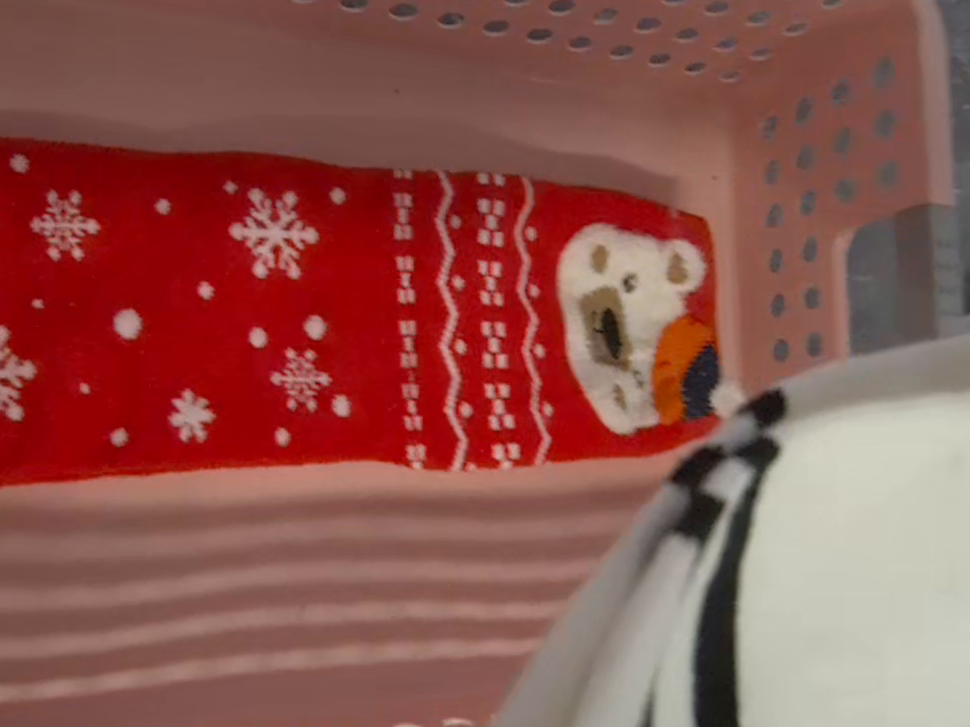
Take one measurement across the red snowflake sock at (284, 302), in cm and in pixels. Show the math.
Physical size ≈ 7.9 cm
Edge pixels: (279, 158), (290, 463)
Apparent size = √((290 - 279)² + (463 - 158)²) = 305 px
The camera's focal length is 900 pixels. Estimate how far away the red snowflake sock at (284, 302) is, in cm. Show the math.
Distance = focal length × physical size / apparent size = 900 × 7.9 / 305 = 23.3 cm
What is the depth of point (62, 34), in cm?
24.8
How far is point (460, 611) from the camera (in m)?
0.279
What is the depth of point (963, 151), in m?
0.383
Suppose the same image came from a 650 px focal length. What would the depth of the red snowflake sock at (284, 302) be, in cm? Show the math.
Distance = focal length × physical size / apparent size = 650 × 7.9 / 305 = 16.8 cm
